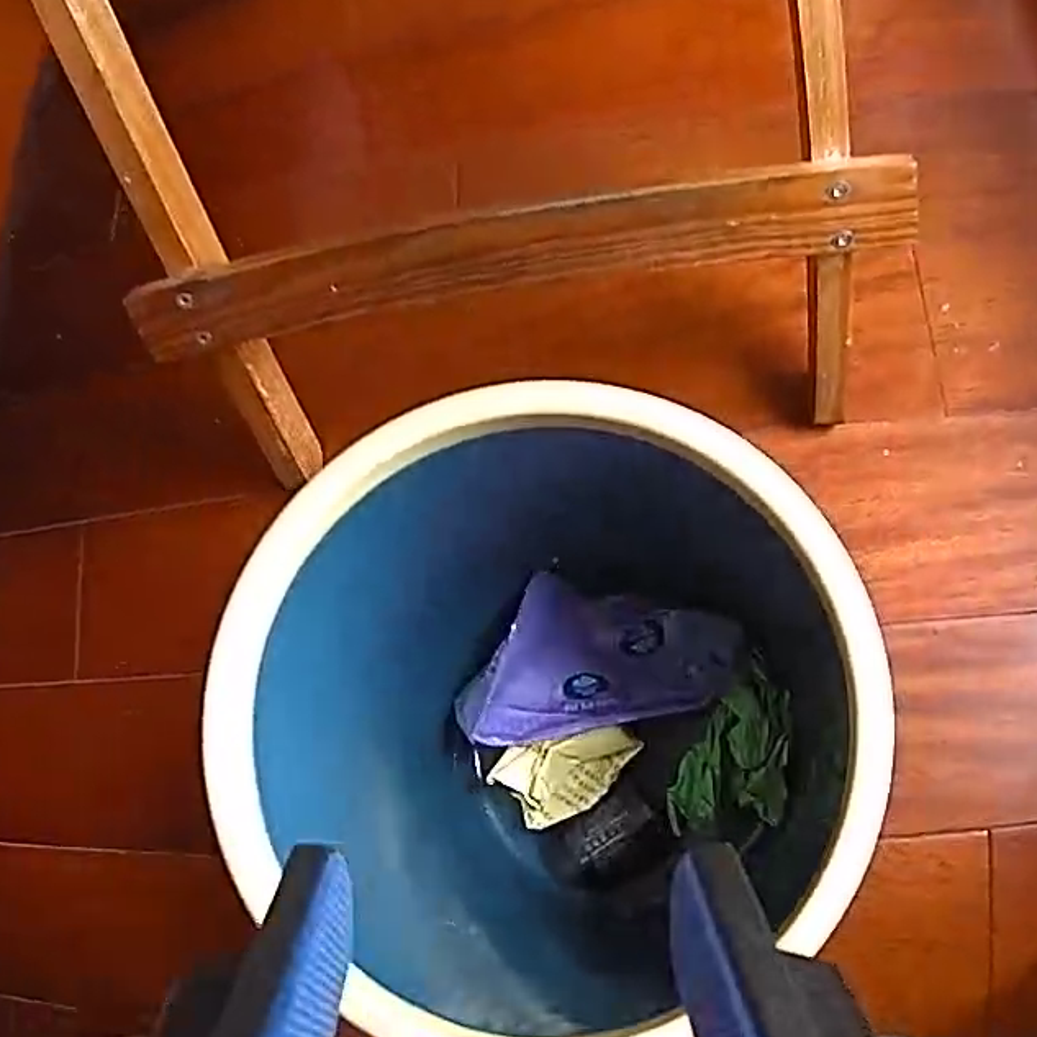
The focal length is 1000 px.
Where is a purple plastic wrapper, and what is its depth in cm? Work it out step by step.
Location: (584, 661)
Edges: (494, 653), (702, 707)
Span in the image = √((702 − 494)² + (707 − 653)²) = 215 px
True span ≈ 11.1 cm
Depth = focal length × true span ÷ span in the image = 1000 × 11.1 ÷ 215 = 51.6 cm
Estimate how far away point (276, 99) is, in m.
0.727
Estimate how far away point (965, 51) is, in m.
0.580
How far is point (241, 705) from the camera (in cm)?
36.0
